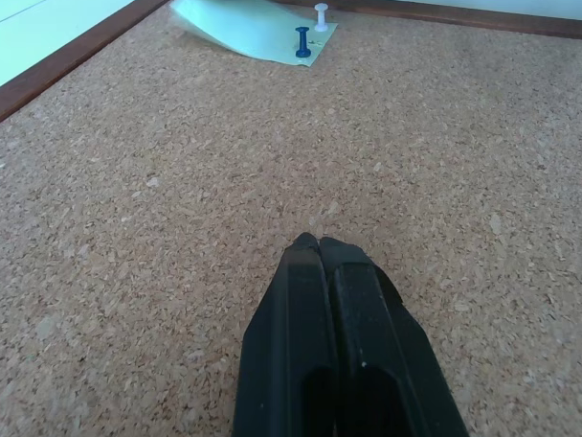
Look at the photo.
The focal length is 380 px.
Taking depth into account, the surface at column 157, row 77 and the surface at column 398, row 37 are 124 millimetres apart.
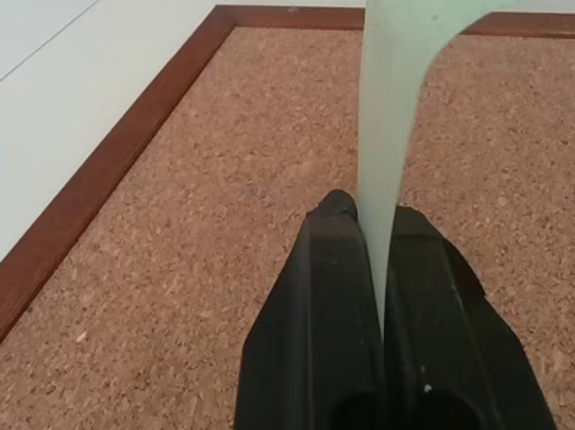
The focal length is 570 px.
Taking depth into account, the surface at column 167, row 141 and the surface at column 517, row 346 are 170 millimetres apart.
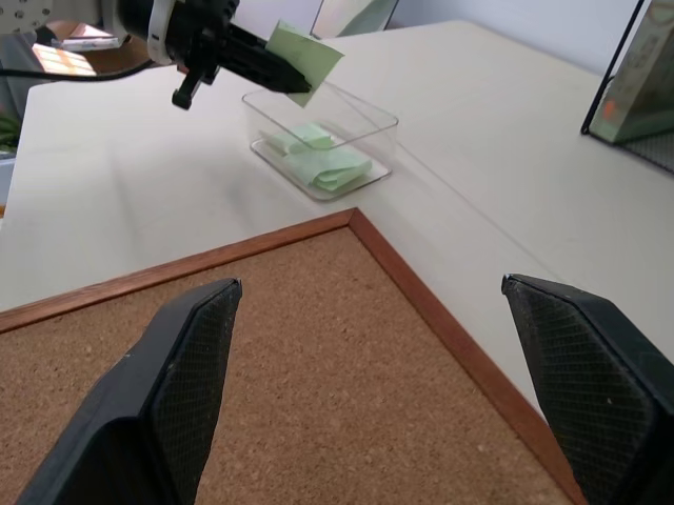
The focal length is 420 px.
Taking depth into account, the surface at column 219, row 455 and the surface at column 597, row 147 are 481 millimetres apart.
